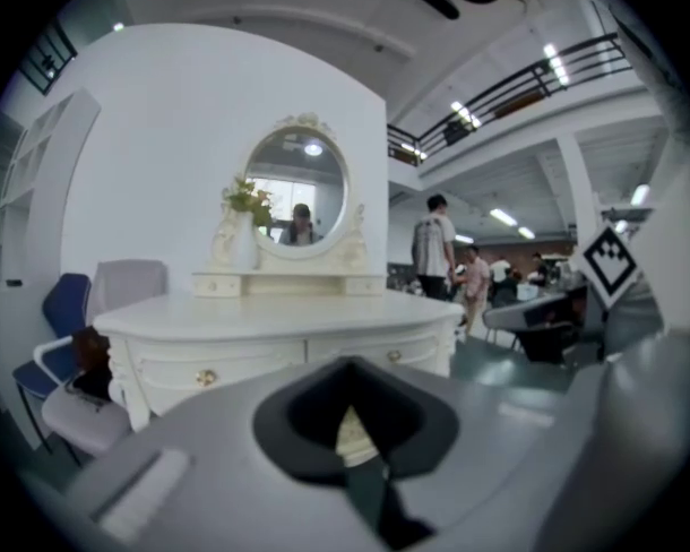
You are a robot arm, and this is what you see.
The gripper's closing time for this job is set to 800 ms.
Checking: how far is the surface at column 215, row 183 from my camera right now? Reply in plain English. Maybe 0.517m.
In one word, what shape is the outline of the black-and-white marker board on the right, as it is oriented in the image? Diamond
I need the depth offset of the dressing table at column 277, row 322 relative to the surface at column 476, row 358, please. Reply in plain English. Estimated -1.109m.
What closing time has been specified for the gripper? 800 ms
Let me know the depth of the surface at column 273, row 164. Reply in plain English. Looks like 0.611m.
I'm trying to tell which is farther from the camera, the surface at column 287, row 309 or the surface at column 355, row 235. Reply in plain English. The more distant is the surface at column 355, row 235.
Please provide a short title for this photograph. White Vanity in a Busy Workspace
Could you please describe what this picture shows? A gripper is positioned before ornate white furniture in a large indoor space, with chairs to the left and several people in the background to the right.
